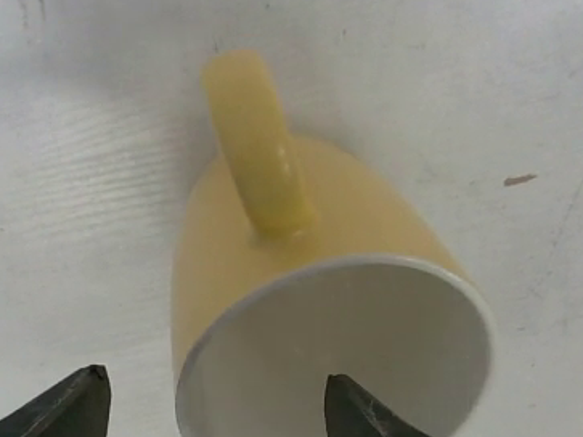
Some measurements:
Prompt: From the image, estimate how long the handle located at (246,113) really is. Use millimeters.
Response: 40 millimeters.

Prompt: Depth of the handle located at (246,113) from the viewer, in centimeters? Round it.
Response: 12 centimeters.

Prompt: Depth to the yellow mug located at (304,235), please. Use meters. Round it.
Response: 0.14 meters.

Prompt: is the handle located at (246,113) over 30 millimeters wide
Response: No.

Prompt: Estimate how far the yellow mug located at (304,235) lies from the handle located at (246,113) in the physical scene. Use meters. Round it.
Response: 0.03 meters.

